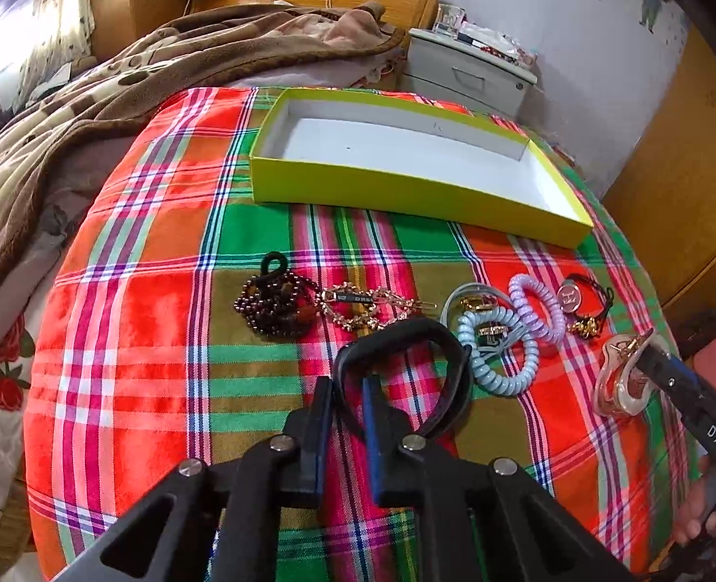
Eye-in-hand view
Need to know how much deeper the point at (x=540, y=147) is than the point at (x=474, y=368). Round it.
about 9 inches

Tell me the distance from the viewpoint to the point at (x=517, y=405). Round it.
about 5 inches

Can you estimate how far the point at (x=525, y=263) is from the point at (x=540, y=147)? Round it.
about 12 inches

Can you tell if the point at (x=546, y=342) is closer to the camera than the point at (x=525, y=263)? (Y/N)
Y

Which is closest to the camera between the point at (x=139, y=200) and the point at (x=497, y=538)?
the point at (x=497, y=538)

